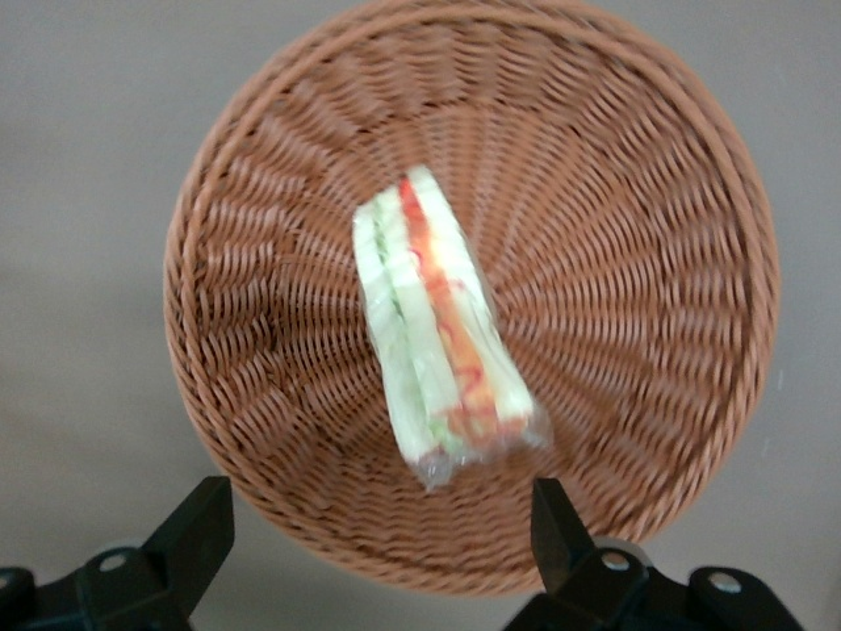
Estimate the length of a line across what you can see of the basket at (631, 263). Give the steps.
Physical size ≈ 29.0 cm
Edge pixels: (164, 297), (778, 297)
Size in pixels = 778 - 164 = 614 px
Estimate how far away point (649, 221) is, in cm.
27.5
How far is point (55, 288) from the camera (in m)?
0.295
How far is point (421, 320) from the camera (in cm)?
19.6
